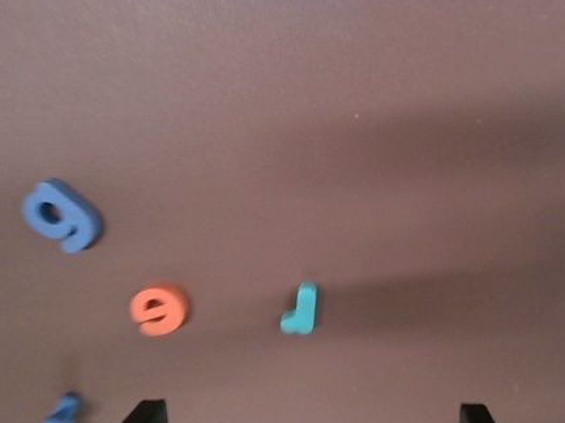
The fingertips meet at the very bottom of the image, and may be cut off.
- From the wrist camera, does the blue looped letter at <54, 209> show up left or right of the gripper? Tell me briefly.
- Hmm, left.
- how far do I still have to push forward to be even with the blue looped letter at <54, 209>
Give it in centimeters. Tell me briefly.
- About 9 centimeters along the axis.
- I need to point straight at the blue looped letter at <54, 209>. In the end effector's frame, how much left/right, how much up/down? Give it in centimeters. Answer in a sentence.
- It's 13 centimeters left and 6 centimeters up in the gripper's frame.
